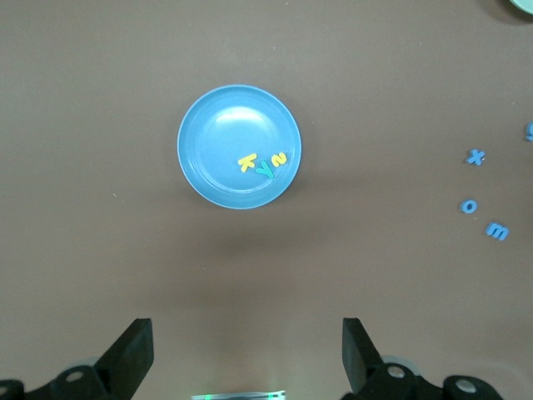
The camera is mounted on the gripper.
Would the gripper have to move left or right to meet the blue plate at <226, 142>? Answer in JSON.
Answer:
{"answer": "left"}
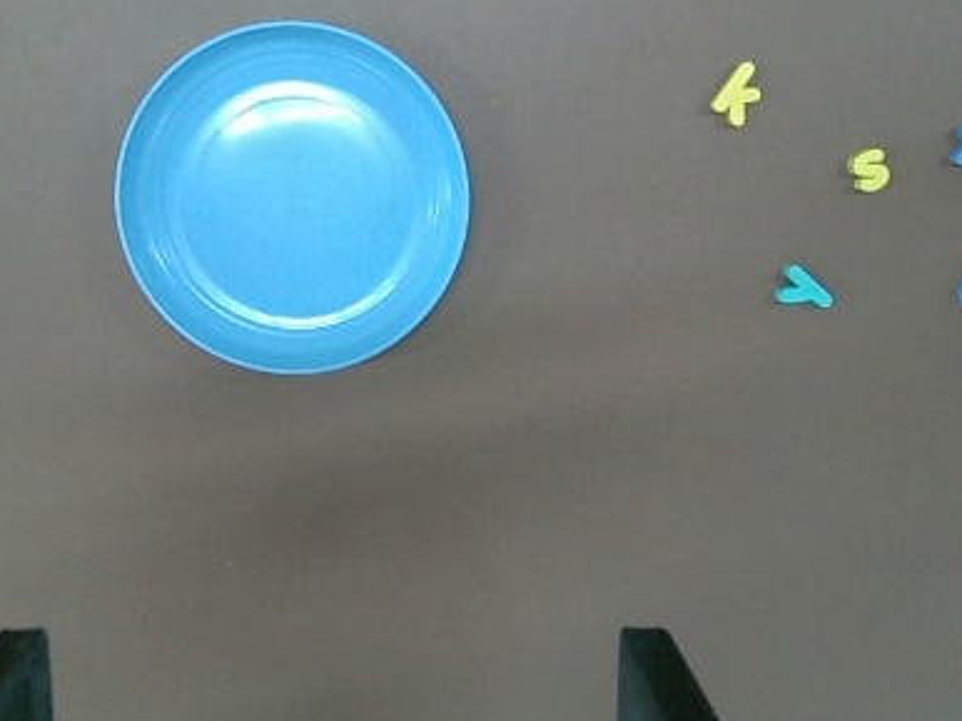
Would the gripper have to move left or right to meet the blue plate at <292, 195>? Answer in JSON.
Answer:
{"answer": "left"}
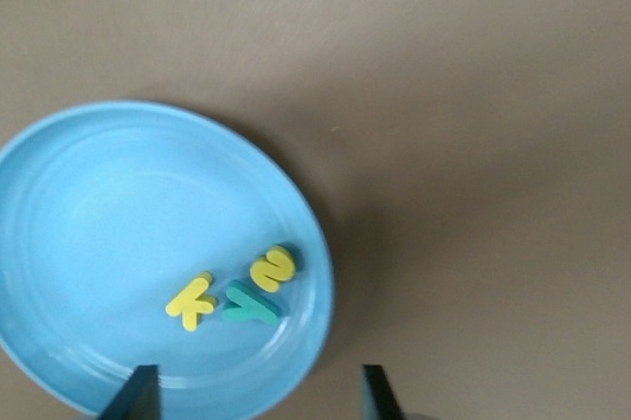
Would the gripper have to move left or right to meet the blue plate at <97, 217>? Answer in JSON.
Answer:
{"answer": "left"}
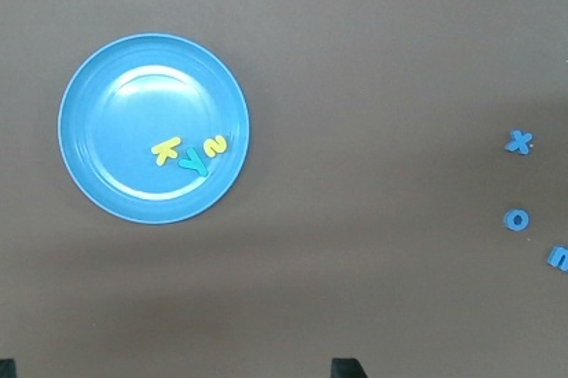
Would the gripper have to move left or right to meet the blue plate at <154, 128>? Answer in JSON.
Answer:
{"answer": "left"}
